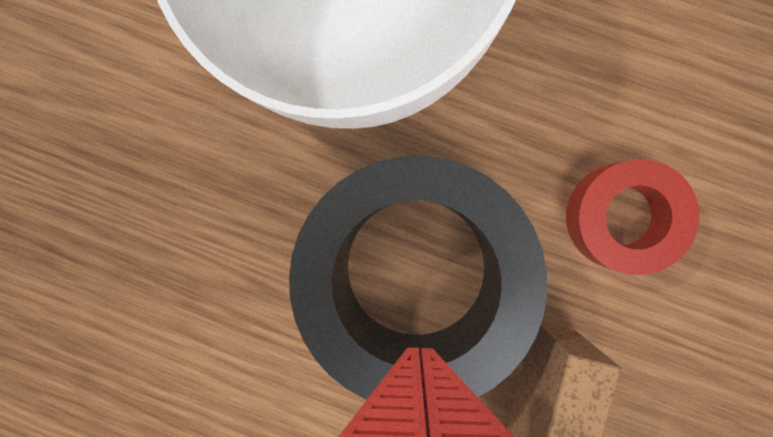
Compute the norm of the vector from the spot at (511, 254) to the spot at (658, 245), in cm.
8.3
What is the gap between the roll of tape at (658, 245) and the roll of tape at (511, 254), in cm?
2.8
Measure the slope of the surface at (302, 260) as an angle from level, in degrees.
0
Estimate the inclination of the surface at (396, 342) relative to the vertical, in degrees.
0
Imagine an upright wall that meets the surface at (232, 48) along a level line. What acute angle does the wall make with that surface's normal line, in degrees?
76
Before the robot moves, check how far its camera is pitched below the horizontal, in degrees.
85
